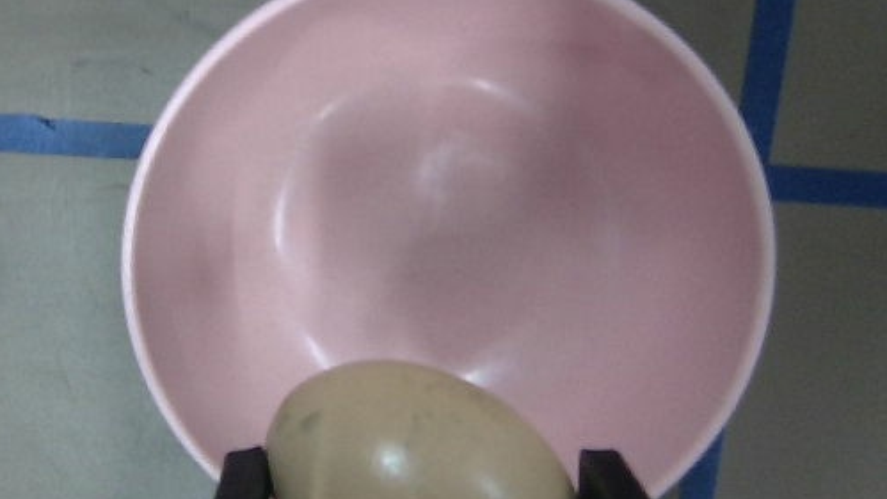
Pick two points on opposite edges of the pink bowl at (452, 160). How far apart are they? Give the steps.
Real size ≈ 13.1 cm
Edge pixels: (130, 203), (771, 231)
Apparent size = √((771 - 130)² + (231 - 203)²) = 642 px
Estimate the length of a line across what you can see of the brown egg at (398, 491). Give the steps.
Real size ≈ 5.4 cm
Edge pixels: (276, 491), (573, 491)
Apparent size = 573 - 276 = 297 px
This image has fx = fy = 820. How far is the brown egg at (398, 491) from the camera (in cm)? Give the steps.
Distance = focal length × real size / apparent size = 820 × 5.4 / 297 = 14.9 cm
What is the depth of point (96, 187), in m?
0.23
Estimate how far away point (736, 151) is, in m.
0.16
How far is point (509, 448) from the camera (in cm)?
15.0
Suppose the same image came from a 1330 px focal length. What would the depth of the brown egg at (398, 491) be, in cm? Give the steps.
Distance = focal length × real size / apparent size = 1330 × 5.4 / 297 = 24.2 cm
